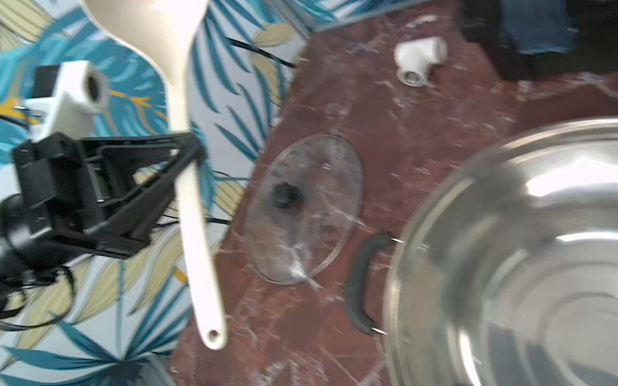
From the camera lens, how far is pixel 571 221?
33.3cm

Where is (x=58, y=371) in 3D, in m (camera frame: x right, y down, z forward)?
(-0.426, 0.282, 0.613)

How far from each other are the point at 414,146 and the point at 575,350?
27.8 cm

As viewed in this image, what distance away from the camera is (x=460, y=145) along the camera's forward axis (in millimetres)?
469

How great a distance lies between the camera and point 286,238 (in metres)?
0.603

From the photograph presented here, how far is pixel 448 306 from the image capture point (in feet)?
1.162

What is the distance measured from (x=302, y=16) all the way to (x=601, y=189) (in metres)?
0.689

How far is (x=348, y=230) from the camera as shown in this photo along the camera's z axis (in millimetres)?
528

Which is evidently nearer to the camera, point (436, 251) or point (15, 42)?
point (436, 251)

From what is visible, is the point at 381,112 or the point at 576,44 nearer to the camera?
the point at 576,44

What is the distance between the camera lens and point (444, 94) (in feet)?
1.694

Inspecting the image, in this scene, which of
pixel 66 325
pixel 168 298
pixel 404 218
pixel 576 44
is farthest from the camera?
pixel 168 298

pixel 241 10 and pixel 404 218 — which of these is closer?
pixel 404 218

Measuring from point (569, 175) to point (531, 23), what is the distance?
0.140 m

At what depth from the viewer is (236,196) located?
0.808 metres

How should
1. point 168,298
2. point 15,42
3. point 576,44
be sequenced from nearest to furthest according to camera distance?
point 576,44 < point 15,42 < point 168,298

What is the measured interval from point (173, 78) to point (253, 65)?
21.30 inches

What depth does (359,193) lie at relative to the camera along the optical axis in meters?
0.543

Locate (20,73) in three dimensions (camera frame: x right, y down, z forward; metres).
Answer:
(-0.420, -0.162, 0.523)

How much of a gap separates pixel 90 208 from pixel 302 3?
703 mm

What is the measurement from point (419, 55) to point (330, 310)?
351 mm

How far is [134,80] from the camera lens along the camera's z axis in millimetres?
632

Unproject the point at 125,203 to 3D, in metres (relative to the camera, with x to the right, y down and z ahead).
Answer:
(-0.122, 0.006, 0.242)
